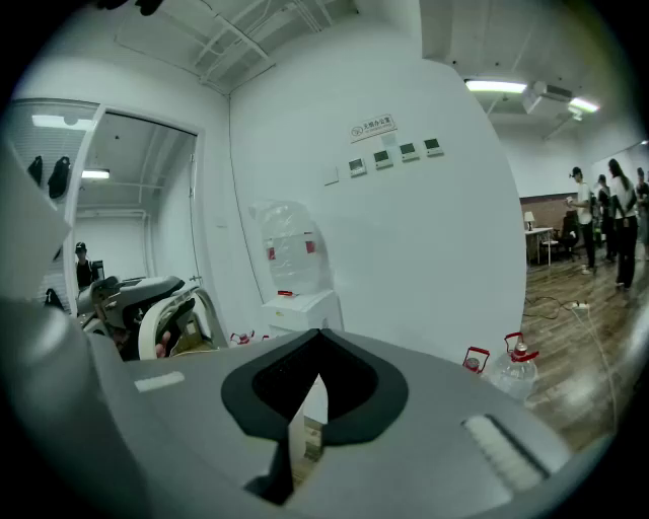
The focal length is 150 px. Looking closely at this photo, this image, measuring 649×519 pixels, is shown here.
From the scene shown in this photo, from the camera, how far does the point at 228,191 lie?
1.106 metres

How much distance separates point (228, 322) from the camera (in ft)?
3.585

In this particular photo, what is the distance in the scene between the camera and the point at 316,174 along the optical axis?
79.2 cm

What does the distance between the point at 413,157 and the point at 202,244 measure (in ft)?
4.795

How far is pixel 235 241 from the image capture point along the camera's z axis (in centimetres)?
111.6

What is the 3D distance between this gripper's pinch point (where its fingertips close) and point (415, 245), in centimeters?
67.9

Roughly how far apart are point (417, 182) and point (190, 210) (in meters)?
1.541

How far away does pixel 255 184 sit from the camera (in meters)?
1.003

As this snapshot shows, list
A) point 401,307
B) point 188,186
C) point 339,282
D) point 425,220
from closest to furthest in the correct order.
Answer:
1. point 425,220
2. point 401,307
3. point 339,282
4. point 188,186

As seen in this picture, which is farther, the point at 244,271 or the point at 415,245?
the point at 244,271

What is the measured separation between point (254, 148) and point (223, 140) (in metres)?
0.475

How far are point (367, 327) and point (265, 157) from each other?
128.9 centimetres

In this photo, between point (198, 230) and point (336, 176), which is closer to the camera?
point (336, 176)

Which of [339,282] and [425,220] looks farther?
[339,282]

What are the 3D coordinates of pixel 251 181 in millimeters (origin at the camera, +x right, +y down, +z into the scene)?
(-542, -567, 1015)

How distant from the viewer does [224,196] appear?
1.130 m

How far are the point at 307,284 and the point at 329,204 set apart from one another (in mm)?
428

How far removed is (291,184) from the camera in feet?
2.858

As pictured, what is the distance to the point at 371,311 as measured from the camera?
758mm

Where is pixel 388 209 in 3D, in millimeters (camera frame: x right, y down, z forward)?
(298, -225, 663)

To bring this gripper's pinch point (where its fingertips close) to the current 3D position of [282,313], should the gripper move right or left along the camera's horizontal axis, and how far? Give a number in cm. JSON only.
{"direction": "left", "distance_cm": 17.6}

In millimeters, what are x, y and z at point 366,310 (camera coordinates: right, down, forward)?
(221, 279, 770)

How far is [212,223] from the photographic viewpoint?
41.43 inches

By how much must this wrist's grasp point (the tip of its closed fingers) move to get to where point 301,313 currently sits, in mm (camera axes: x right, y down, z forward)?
(-84, 168, 476)

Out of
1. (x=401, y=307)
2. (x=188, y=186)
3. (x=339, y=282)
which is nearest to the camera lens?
(x=401, y=307)

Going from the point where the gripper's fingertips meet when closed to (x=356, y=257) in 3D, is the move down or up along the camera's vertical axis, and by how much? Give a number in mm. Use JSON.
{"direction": "up", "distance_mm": 52}

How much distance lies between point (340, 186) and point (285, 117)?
711 mm
